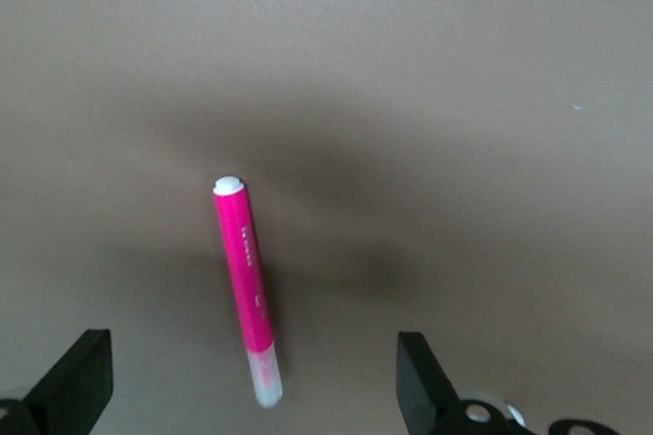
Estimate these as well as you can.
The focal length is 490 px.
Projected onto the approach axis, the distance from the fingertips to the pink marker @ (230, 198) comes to 3 in.
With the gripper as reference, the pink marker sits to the left.
